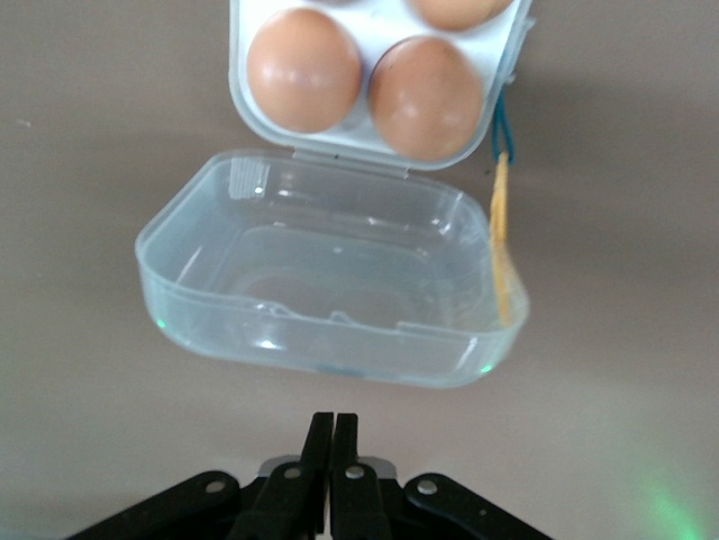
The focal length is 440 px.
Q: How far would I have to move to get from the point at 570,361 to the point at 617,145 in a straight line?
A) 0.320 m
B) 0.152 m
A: B
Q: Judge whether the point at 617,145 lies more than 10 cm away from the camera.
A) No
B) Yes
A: B
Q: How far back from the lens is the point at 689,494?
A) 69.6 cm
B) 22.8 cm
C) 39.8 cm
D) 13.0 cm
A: C
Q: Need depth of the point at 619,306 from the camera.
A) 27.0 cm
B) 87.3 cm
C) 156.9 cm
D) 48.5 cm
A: A
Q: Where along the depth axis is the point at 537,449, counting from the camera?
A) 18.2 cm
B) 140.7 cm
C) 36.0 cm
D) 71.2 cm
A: C
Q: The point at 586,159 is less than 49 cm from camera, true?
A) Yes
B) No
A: A
